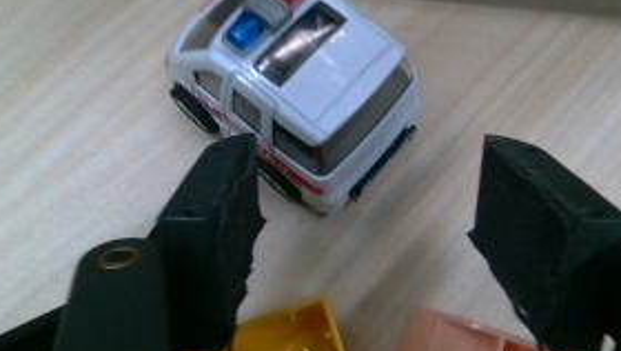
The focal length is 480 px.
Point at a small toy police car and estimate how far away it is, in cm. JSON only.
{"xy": [291, 72], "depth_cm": 10.6}
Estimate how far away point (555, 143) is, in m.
0.131
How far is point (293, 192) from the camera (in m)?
0.119
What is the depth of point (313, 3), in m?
0.110
